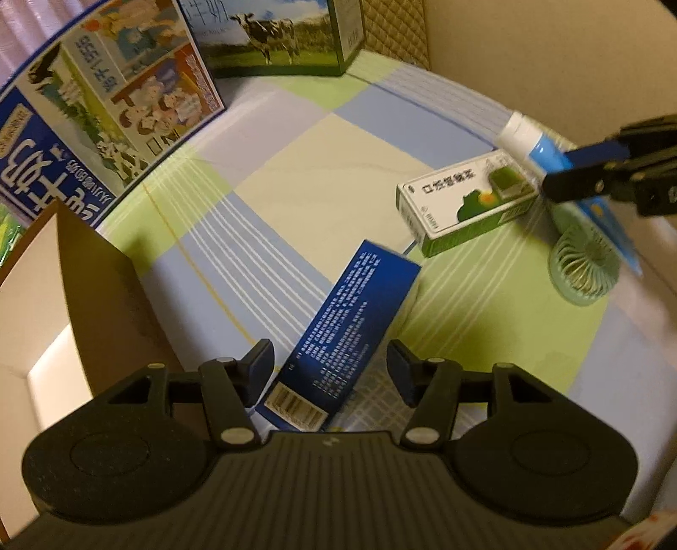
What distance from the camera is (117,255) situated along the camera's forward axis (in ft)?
0.850

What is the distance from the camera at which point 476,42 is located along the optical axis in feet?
2.047

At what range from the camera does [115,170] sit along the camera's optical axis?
30.3cm

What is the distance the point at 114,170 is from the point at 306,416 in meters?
0.349

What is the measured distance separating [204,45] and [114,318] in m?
0.416

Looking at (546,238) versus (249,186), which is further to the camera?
(249,186)

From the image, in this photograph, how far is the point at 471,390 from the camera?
87mm

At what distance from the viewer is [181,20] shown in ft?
0.776

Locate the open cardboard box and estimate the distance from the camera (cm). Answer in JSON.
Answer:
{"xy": [97, 296], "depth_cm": 17.5}

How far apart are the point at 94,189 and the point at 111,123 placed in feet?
0.272

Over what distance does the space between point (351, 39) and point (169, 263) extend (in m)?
0.373

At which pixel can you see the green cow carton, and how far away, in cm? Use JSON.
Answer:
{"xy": [279, 38], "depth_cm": 32.9}

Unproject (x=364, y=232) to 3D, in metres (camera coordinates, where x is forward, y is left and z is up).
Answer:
(0.264, -0.028, 0.031)

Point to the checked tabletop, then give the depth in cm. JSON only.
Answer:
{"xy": [346, 178], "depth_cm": 29.1}

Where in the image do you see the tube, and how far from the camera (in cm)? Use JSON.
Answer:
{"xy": [545, 147], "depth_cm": 14.8}

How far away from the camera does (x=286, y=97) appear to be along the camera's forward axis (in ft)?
1.199

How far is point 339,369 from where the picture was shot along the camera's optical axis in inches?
6.22

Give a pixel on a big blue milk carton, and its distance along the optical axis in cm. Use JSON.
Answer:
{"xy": [106, 105], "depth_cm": 24.3}

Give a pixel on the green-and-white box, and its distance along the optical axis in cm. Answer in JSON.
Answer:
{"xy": [460, 207], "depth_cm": 22.5}

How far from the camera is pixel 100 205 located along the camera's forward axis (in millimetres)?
311

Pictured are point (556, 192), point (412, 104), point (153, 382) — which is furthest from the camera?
point (412, 104)

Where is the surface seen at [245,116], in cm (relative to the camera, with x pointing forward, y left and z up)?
(36.1, 11.0, 19.5)

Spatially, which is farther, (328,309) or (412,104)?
(412,104)
